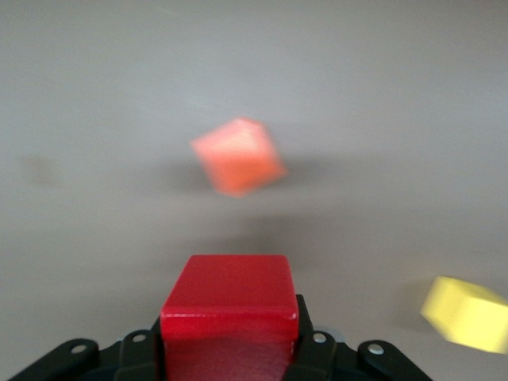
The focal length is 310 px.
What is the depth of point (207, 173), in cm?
30.8
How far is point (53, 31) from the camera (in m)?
0.277
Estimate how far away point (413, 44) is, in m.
0.290
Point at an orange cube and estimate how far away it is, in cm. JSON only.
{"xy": [238, 155], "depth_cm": 26.0}
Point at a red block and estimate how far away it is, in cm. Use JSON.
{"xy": [228, 298], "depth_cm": 12.3}
